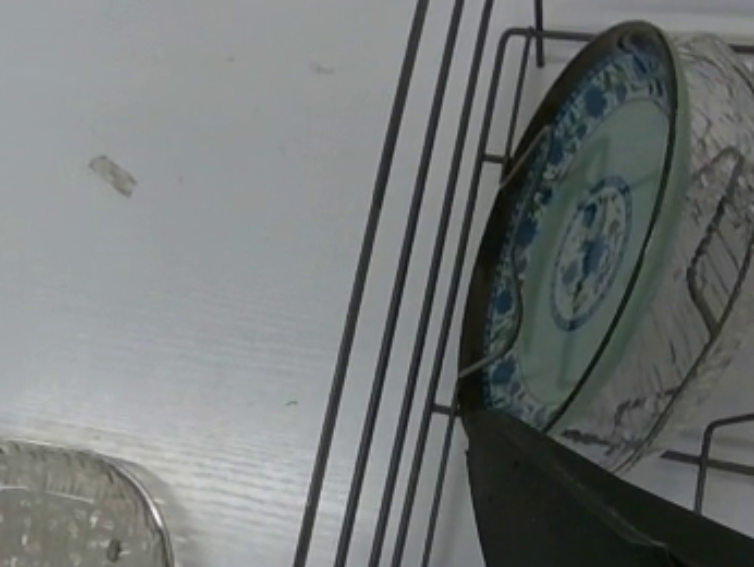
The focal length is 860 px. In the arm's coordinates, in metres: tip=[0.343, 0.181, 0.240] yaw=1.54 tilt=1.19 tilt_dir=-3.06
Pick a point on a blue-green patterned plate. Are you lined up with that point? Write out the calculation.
Blue-green patterned plate: at (578, 247)
Where the gripper would land if it went straight down: (389, 520)
Gap right in the image ≈ 0.077 m
Gap up in the image ≈ 0.084 m
Image right, in the arm's axes = (cos(yaw), sin(yaw)) = (cos(1.54), sin(1.54)) = (0.031, 1.000)
Image up, in the arm's axes = (-sin(yaw), cos(yaw)) = (-1.000, 0.031)
Move = gap right * image right + gap up * image up = 0.077 * (0.031, 1.000) + 0.084 * (-1.000, 0.031) = (-0.082, 0.080) m
Target = tip + move = (0.343, 0.181) + (-0.082, 0.080) = (0.261, 0.261) m
Length of the move = sqrt((-0.082)^2 + 0.080^2) = 0.115 m
Lined up (within 0.02 m)? 0.115 >= 0.02, so no
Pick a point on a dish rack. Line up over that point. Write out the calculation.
Dish rack: at (408, 345)
Where the gripper would land if it went straight down: (389, 520)
Gap right in the image ≈ 0.012 m
Gap up in the image ≈ 0.072 m
Image right, in the arm's axes = (cos(yaw), sin(yaw)) = (cos(1.54), sin(1.54)) = (0.031, 1.000)
Image up, in the arm's axes = (-sin(yaw), cos(yaw)) = (-1.000, 0.031)
Move = gap right * image right + gap up * image up = 0.012 * (0.031, 1.000) + 0.072 * (-1.000, 0.031) = (-0.072, 0.014) m
Target = tip + move = (0.343, 0.181) + (-0.072, 0.014) = (0.271, 0.195) m
Length of the move = sqrt((-0.072)^2 + 0.014^2) = 0.073 m
Lined up already (within 0.02 m)? 0.073 >= 0.02, so no
